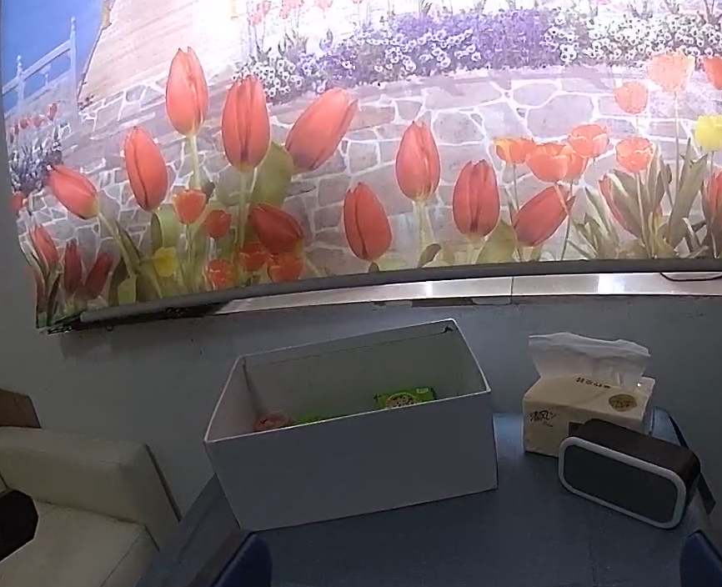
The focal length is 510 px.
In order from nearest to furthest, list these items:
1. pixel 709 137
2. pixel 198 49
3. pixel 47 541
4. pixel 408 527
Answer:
pixel 408 527, pixel 709 137, pixel 198 49, pixel 47 541

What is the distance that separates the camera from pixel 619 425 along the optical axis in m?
0.45

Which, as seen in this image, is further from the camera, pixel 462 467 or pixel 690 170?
pixel 690 170

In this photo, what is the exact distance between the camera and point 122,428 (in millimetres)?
1008

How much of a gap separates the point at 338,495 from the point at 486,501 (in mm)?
153

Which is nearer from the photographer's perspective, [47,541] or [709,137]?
[709,137]

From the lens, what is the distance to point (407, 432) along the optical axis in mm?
474

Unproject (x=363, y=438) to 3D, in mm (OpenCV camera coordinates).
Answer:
(1, 137, 474)

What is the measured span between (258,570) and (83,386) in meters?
1.09

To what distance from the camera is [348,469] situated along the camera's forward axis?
0.48 m

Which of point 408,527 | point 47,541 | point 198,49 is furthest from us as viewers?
point 47,541

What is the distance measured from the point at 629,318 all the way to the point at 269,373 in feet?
1.63

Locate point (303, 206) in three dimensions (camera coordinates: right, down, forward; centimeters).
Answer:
(-8.1, -11.9, 69.3)

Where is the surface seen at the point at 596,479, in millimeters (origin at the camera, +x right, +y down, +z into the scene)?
(225, 177, 433)

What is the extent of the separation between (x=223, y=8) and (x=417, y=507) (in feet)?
2.29

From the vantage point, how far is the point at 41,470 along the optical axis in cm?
103.7

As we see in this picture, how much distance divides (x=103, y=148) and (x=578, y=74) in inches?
28.00

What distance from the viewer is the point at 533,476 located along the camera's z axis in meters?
0.50

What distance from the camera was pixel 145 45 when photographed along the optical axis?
684 mm

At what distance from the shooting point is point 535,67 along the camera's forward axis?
0.55m

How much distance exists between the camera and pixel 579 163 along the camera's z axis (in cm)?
57.1

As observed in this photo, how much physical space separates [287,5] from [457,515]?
2.173 feet
